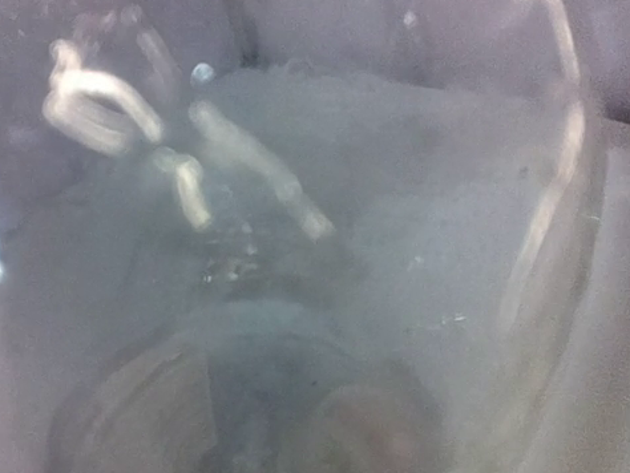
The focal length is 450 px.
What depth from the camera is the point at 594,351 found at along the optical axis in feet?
0.79

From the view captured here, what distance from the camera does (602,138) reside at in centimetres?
39.3

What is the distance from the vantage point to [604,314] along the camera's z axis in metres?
0.26

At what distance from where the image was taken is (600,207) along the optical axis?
1.071 feet

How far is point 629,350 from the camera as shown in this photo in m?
0.23

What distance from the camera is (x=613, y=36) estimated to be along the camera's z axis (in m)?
0.39

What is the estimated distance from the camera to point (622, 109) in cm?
42.9
